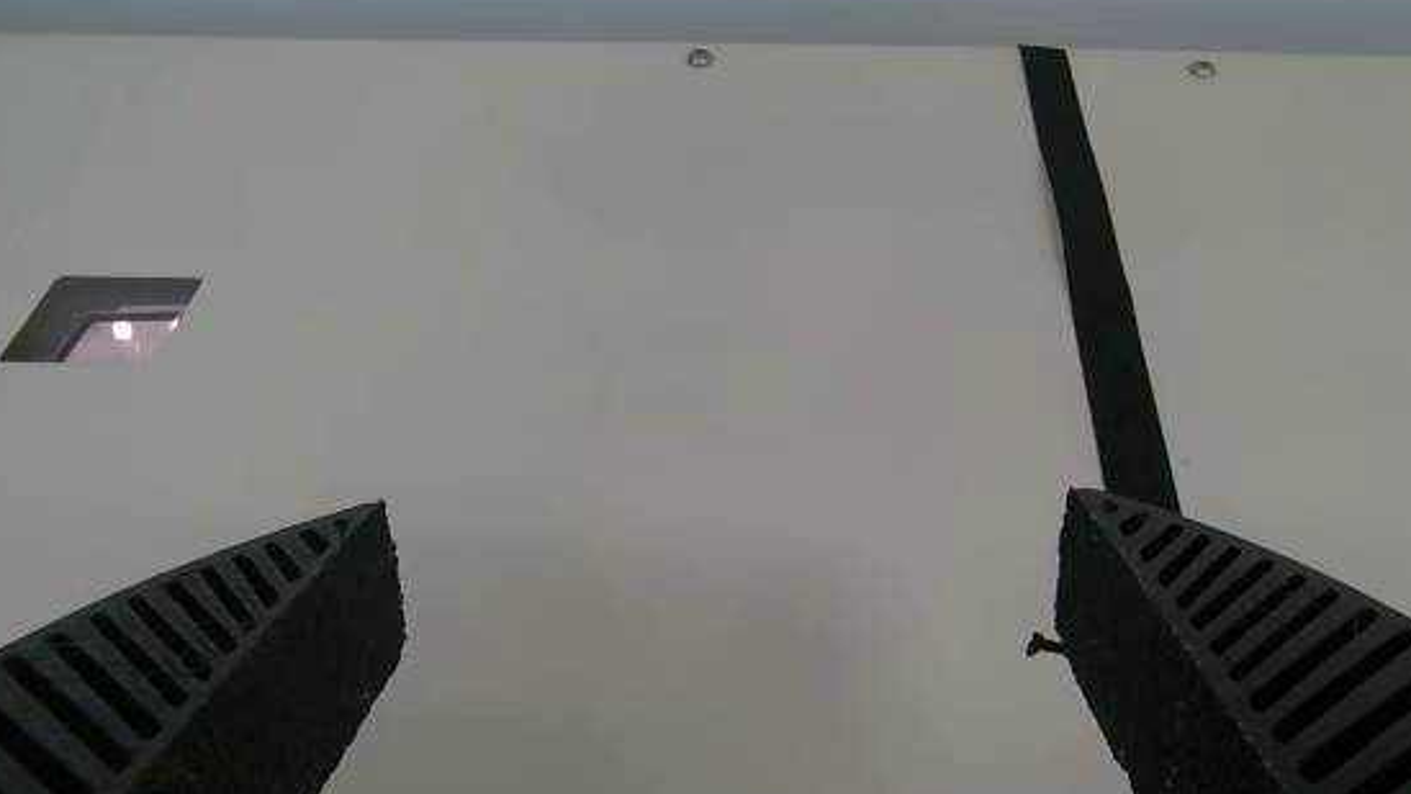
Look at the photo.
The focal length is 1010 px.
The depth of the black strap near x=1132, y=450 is 14.2 in.
